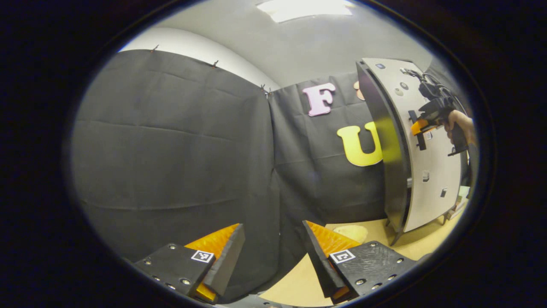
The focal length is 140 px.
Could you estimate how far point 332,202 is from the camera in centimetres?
92.5

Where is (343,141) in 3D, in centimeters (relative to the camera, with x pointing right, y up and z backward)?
(54.7, 11.9, -94.8)

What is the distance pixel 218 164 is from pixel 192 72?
2.963 ft

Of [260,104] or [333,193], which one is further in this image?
[260,104]

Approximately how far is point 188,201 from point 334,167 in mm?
1055

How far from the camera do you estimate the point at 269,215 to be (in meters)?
1.037

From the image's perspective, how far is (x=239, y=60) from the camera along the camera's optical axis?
6.583 feet

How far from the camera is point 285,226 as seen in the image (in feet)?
3.505

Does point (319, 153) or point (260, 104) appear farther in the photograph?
point (260, 104)

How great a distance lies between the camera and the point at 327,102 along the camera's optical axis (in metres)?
1.103

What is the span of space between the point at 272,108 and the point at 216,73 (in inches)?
29.33

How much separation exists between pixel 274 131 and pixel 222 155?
0.626 meters

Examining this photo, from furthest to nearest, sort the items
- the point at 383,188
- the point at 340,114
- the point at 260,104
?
the point at 260,104 → the point at 340,114 → the point at 383,188

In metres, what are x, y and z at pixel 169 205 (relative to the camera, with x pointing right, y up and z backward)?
(-0.607, -0.338, -0.586)

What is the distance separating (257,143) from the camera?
3.886ft

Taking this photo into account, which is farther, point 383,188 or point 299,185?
point 299,185

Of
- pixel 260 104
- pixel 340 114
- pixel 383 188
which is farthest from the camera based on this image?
pixel 260 104

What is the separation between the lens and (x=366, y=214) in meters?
0.771

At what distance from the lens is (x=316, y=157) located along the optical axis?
3.470 ft

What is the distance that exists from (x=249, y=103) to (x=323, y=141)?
32.24 inches

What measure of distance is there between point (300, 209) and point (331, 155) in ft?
1.846

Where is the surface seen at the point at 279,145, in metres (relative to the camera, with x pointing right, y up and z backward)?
(0.062, 0.108, -1.269)

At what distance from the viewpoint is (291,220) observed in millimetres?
1058
